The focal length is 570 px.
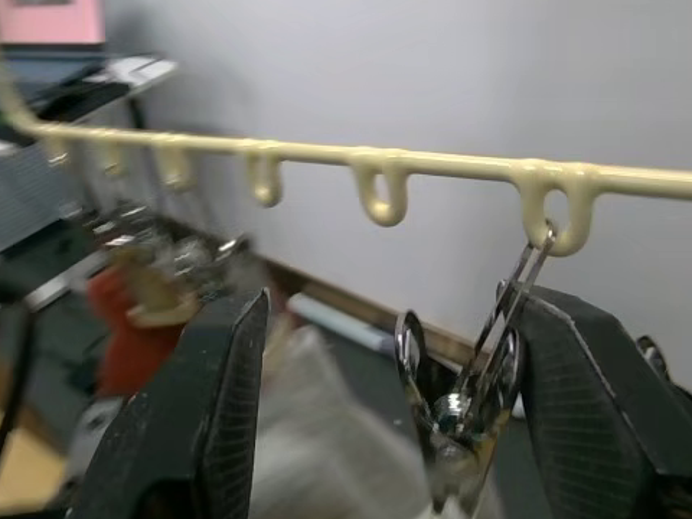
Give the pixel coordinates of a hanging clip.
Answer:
[482, 374]

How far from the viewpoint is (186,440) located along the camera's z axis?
0.207 ft

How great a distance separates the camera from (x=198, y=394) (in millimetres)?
69

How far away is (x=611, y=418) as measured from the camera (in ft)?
0.22

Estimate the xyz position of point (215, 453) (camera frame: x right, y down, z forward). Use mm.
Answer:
(-15, 22, 65)

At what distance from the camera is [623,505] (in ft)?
0.21

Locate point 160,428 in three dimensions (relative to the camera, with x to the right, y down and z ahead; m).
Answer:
(-0.021, 0.019, 0.065)

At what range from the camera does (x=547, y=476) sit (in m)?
0.08

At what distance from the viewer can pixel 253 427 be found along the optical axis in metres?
0.08

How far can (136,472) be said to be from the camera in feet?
0.20

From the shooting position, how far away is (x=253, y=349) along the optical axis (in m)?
0.09
